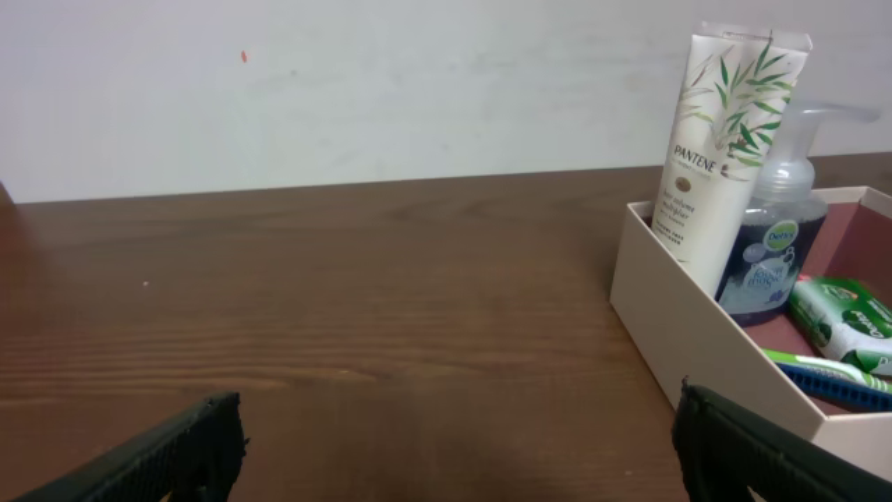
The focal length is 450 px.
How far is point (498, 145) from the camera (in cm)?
59.2
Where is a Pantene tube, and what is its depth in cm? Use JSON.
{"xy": [744, 62], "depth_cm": 23.1}
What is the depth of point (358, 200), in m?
0.569
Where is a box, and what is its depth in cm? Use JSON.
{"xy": [694, 346], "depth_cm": 25.2}
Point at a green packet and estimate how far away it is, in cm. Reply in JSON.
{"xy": [838, 313], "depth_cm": 30.8}
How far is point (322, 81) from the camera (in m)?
0.537
